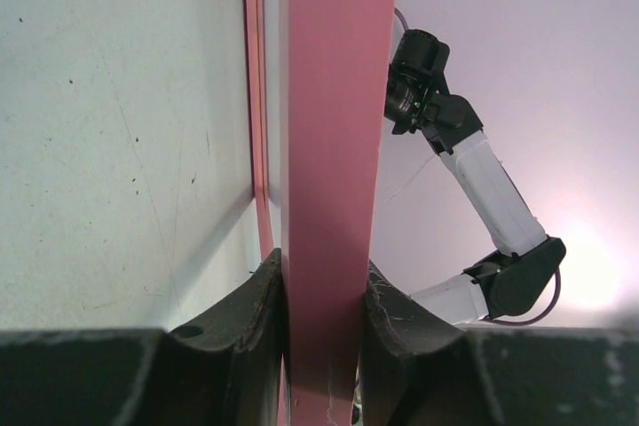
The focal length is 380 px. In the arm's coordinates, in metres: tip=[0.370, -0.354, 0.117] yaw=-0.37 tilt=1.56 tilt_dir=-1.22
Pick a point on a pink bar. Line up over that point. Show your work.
Pink bar: pixel (339, 30)
Going straight down, the gripper lands at: (54, 255)
Gap right in the image ~ 0.064 m
Gap up in the image ~ 0.068 m
Image right, in the arm's axes = (cos(yaw), sin(yaw)) = (cos(-0.37), sin(-0.37)) = (0.932, -0.362)
Image up, in the arm's axes = (-sin(yaw), cos(yaw)) = (0.362, 0.932)
Move = gap right * image right + gap up * image up = 0.064 * (0.932, -0.362) + 0.068 * (0.362, 0.932) = (0.084, 0.040) m
Goal = tip + move = (0.370, -0.354) + (0.084, 0.040) = (0.454, -0.314) m
Distance to move = sqrt(0.084**2 + 0.040**2) = 0.093 m
Already lined up (within 0.02 m)? 0.093 >= 0.02, so no
